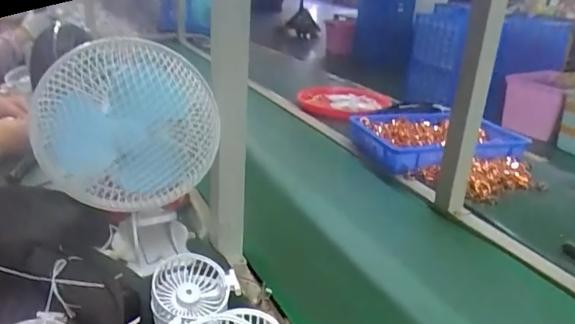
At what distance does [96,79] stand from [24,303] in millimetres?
261

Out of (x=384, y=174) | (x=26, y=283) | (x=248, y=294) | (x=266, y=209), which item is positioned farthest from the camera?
(x=384, y=174)

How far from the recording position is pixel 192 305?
1.831 ft

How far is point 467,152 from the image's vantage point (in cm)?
85.8

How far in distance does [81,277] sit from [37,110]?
20.1cm

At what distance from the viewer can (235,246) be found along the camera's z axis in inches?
28.32

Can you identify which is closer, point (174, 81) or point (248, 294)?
point (174, 81)

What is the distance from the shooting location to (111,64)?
53.0 centimetres

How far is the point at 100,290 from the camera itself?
529 mm

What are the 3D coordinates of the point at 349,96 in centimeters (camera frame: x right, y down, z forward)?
(19.8, -20.8, 153.9)

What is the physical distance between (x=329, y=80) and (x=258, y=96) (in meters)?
0.353

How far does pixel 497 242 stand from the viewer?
0.796m

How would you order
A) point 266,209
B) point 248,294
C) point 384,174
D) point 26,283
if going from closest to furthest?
point 26,283
point 248,294
point 266,209
point 384,174

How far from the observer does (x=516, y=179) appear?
0.984 meters

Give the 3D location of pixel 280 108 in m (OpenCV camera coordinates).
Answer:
(-0.023, -0.166, 1.494)

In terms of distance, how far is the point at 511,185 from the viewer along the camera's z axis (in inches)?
38.78

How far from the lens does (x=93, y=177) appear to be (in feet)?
1.916

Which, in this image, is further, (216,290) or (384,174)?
(384,174)

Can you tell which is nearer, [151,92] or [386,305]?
[151,92]

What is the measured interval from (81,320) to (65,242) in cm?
10.7

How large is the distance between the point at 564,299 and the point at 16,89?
4.215ft

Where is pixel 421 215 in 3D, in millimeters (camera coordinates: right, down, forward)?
(245, 98, 883)

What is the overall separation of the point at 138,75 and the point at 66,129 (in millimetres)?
114
